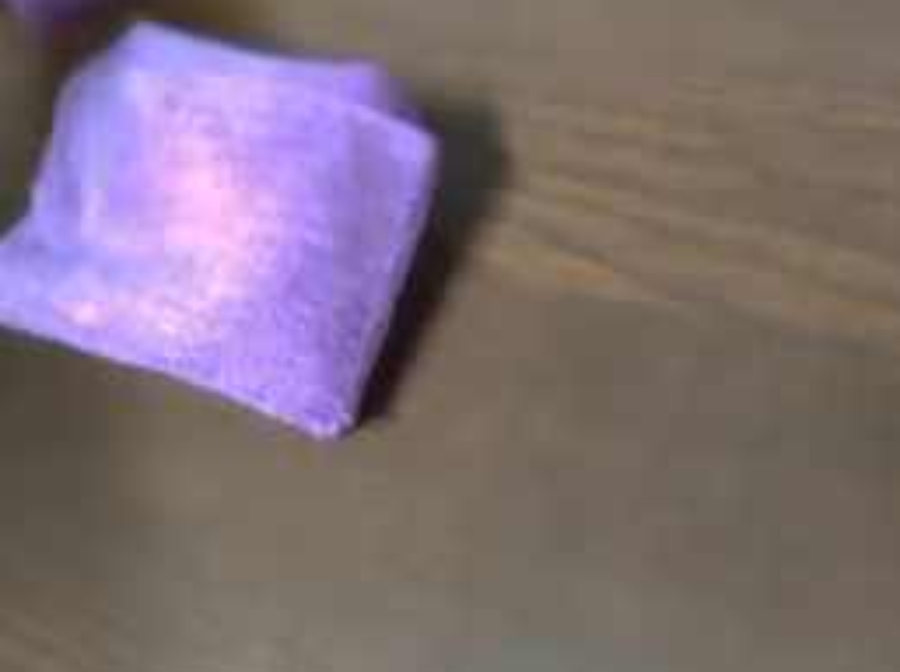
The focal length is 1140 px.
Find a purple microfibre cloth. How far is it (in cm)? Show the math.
Pixel: (208, 250)
Opposite edges: (153, 370), (260, 55)
Size in pixels = √((260 - 153)² + (370 - 55)²) = 333 px
True size ≈ 10.7 cm
Distance = focal length · true size / size in pixels = 1140 · 10.7 / 333 = 36.6 cm
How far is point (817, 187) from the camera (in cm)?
35.7
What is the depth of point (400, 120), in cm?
35.5
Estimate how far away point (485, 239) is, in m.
0.39
